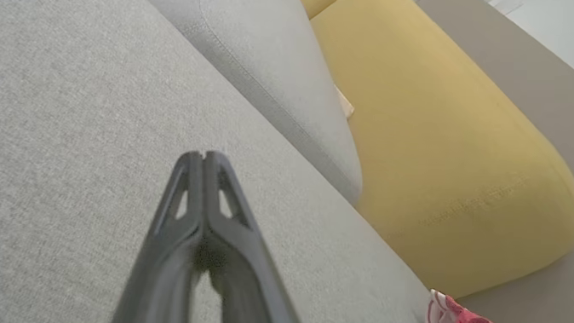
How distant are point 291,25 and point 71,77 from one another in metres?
0.857

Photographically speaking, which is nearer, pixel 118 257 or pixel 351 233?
pixel 118 257

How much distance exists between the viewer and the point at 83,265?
7.02 inches

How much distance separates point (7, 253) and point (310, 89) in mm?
749

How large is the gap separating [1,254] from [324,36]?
61.09 inches

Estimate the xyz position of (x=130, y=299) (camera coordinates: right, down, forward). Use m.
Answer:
(-0.024, 0.022, 0.063)

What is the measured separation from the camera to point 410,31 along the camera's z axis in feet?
4.359

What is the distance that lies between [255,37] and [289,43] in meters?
0.178

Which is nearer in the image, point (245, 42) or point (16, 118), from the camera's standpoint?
point (16, 118)

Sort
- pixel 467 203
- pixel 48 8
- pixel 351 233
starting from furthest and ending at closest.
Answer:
pixel 467 203
pixel 351 233
pixel 48 8

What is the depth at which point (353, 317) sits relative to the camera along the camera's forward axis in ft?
1.274

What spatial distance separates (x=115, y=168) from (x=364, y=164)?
0.886 meters

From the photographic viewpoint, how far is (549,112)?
1.259 m

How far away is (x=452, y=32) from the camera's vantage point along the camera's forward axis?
1704mm

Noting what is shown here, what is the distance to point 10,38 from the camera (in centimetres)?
19.9

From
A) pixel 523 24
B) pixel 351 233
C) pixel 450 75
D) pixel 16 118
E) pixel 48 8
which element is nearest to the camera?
pixel 16 118

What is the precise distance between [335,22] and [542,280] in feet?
3.416

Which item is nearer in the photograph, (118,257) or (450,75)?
(118,257)

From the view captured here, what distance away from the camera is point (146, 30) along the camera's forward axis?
347 millimetres

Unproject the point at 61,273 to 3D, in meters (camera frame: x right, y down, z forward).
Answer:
(-0.096, 0.049, 0.168)

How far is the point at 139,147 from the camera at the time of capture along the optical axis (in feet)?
0.814

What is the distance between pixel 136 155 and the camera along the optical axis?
0.792 ft

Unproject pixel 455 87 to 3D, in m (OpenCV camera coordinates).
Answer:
(0.394, -0.179, 1.077)
